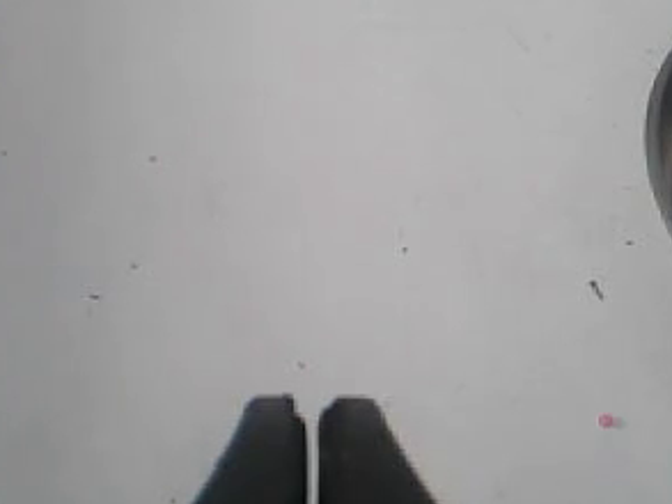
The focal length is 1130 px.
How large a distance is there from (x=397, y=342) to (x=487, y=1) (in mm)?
178

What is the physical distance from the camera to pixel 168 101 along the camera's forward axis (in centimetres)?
39.2

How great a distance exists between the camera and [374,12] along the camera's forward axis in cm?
42.8

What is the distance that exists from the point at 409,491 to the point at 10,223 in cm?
27.5

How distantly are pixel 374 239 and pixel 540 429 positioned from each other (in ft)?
0.263

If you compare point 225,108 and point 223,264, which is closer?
point 223,264

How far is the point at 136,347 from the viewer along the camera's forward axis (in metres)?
0.311

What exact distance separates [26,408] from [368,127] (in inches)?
5.82

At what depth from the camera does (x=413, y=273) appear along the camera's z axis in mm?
328

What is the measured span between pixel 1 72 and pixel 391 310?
0.185 m

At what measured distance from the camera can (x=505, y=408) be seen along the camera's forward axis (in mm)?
292

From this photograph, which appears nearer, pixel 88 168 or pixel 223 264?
pixel 223 264

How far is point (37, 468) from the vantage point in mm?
283

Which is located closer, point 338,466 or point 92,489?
point 338,466

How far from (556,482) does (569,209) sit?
0.099m

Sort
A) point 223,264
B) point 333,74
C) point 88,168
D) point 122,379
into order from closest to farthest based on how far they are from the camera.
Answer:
point 122,379 → point 223,264 → point 88,168 → point 333,74

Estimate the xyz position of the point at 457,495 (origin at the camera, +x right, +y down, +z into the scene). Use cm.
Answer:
(2.9, 5.8, 27.4)

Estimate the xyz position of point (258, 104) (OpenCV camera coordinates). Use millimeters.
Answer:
(-27, -51, 389)

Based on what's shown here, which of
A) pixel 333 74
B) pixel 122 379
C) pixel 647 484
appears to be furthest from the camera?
pixel 333 74

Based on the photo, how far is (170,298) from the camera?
32.3 centimetres

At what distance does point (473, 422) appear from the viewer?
0.290 meters

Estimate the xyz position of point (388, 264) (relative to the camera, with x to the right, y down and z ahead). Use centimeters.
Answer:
(1.5, 0.4, 33.0)

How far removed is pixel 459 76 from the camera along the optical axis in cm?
39.7
